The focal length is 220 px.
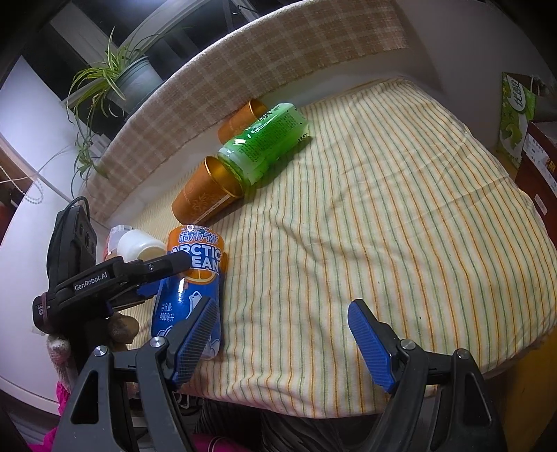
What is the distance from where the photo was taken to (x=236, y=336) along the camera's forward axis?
176 millimetres

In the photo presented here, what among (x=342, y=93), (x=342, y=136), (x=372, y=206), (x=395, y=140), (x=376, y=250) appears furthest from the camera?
(x=342, y=93)

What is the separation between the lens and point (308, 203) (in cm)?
22.1

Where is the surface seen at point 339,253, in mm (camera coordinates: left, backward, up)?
(-50, -171, -22)

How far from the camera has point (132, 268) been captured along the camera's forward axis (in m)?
0.13

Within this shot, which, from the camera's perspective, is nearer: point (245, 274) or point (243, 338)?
point (243, 338)

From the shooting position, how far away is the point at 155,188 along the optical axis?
477 millimetres

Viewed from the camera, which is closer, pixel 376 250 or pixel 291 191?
pixel 376 250

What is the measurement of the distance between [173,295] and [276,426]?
0.822ft

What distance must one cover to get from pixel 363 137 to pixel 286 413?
0.30m

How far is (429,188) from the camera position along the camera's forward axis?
15.6 cm

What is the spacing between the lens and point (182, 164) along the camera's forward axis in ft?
1.41

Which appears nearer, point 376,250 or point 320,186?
point 376,250

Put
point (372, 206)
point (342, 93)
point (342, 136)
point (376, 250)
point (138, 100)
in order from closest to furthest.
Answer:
point (376, 250) → point (372, 206) → point (342, 136) → point (342, 93) → point (138, 100)

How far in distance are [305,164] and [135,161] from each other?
394 mm

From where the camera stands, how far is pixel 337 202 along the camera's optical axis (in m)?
0.20

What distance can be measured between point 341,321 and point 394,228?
3.35 inches

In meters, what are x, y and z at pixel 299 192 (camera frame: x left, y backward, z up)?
(-0.023, -0.237, 0.038)

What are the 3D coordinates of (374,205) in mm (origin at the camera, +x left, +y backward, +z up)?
(-85, -178, 20)

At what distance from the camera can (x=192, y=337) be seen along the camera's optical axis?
7.9 centimetres

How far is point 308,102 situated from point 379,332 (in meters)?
0.37

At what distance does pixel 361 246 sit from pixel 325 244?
0.03 meters

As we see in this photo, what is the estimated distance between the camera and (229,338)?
7.02 inches
